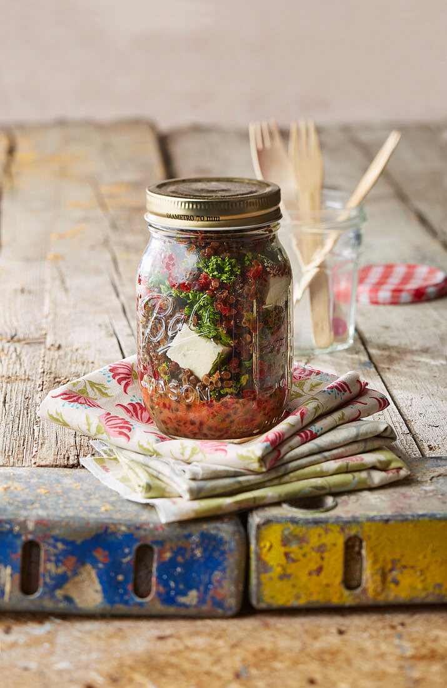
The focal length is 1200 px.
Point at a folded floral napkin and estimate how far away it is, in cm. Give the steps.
Pixel: (231, 466)
Opposite edges: (41, 417), (407, 469)
Apparent size = √((407 - 41)² + (469 - 417)²) = 370 px
Physical size ≈ 18.9 cm
Depth = focal length · physical size / apparent size = 1200 · 18.9 / 370 = 61.3 cm
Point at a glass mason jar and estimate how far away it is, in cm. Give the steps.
Pixel: (213, 308)
Opposite edges: (213, 178), (215, 438)
Apparent size = √((215 - 213)² + (438 - 178)²) = 260 px
Physical size ≈ 13.1 cm
Depth = focal length · physical size / apparent size = 1200 · 13.1 / 260 = 60.5 cm
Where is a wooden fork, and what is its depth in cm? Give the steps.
Pixel: (311, 206)
Opposite edges: (301, 119), (324, 348)
Apparent size = √((324 - 301)² + (348 - 119)²) = 230 px
Physical size ≈ 15.9 cm
Depth = focal length · physical size / apparent size = 1200 · 15.9 / 230 = 83.0 cm
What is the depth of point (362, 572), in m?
0.583
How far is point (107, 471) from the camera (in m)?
0.620
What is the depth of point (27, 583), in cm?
58.4
